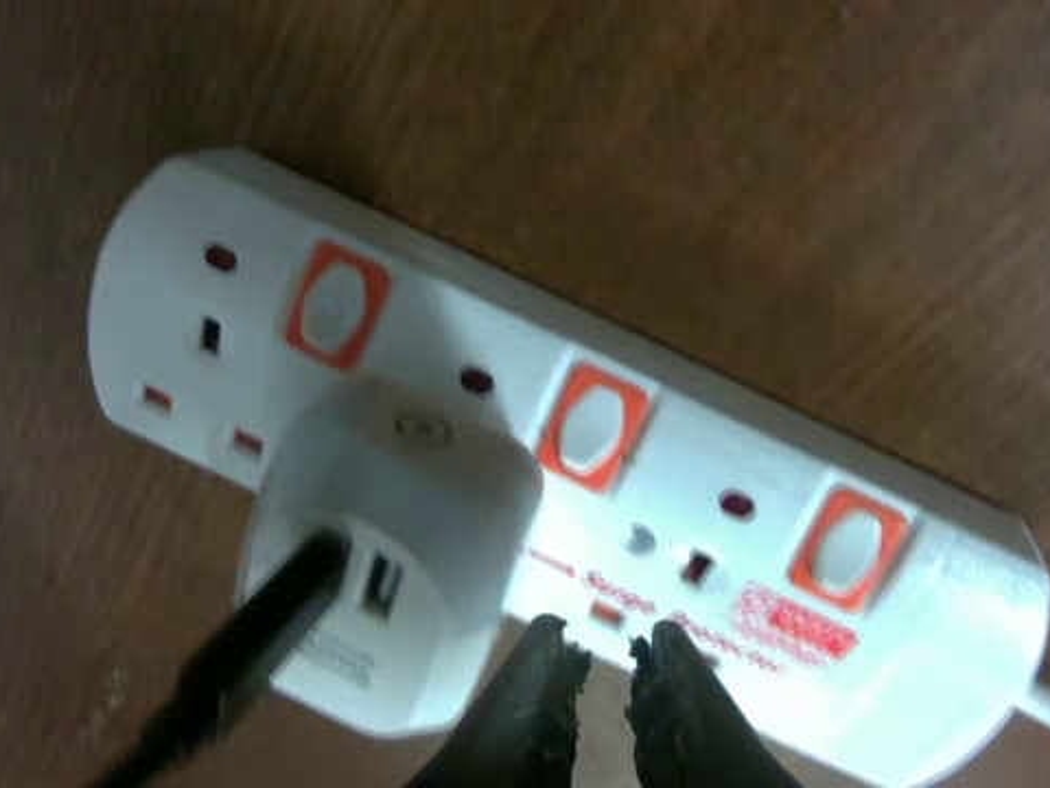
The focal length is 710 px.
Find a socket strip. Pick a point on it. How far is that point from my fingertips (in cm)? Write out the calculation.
Where the fingertips would meet: at (611, 653), depth ≈ 9.5 cm
Socket strip: at (854, 583), depth ≈ 13.7 cm
Forward = object depth - fingertip depth = 13.7 - 9.5 = 4.2 cm
Right of the fingertips ≈ 4.7 cm
Down from the fingertips ≈ 0.2 cm
Straight-line distance = √(forward² + right² + down²) = √(4.2² + 4.7² + 0.2²) = 6.3 cm
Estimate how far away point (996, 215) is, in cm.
12.8
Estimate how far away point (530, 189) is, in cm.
14.4
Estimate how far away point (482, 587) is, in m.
0.12
